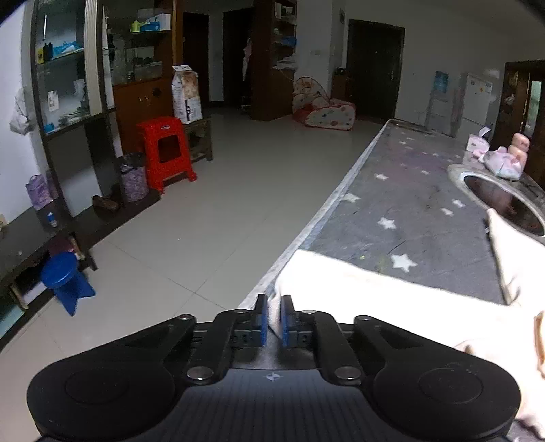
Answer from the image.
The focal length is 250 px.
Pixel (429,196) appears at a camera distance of 13.4 inches.
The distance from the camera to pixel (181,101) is 64.3 inches.
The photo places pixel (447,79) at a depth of 117.4 inches.
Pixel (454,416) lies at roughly 1.4 inches from the camera.
